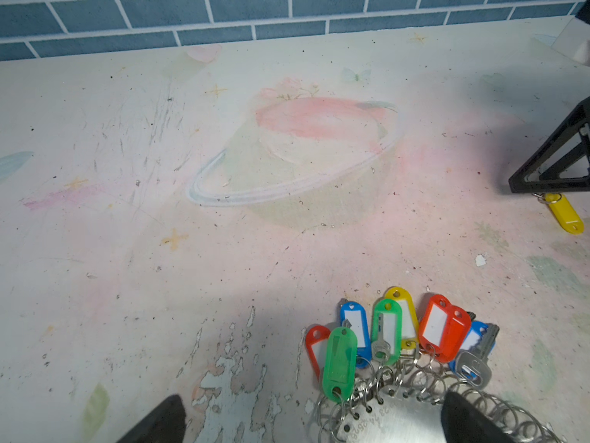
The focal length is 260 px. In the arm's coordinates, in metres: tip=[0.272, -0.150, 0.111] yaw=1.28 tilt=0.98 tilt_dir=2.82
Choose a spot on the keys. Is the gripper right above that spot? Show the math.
Keys: at (564, 215)
Going straight down, the gripper lands at: (301, 408)
Gap right in the image ≈ 0.261 m
Gap up in the image ≈ 0.153 m
Image right, in the arm's axes = (cos(yaw), sin(yaw)) = (cos(1.28), sin(1.28)) = (0.287, 0.958)
Image up, in the arm's axes = (-sin(yaw), cos(yaw)) = (-0.958, 0.287)
Move = gap right · image right + gap up · image up = 0.261 · (0.287, 0.958) + 0.153 · (-0.958, 0.287) = (-0.072, 0.294) m
Goal = tip + move = (0.272, -0.150) + (-0.072, 0.294) = (0.200, 0.144) m
Length of the move = √((-0.072)² + 0.294²) = 0.303 m
Lined up (within 0.02 m)? 0.303 ≥ 0.02, so no
